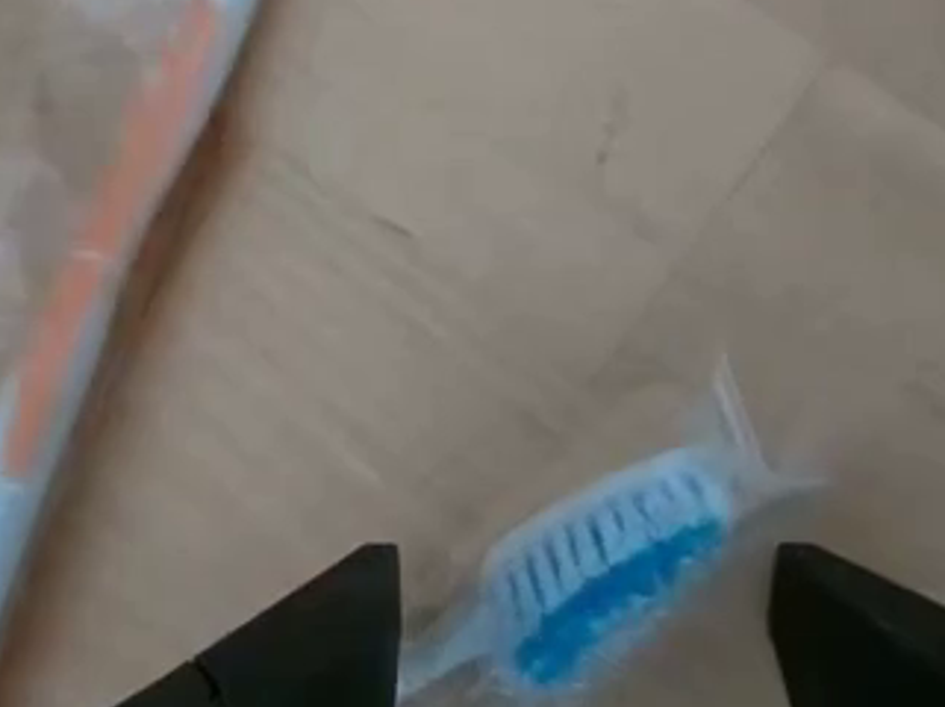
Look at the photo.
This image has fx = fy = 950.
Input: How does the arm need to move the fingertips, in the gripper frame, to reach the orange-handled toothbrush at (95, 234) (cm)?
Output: To get to the orange-handled toothbrush at (95, 234): 6.2 cm to the left, 3.5 cm up and 2.6 cm forward.
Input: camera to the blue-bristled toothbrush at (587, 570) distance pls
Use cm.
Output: It's roughly 11.0 cm from the lens.
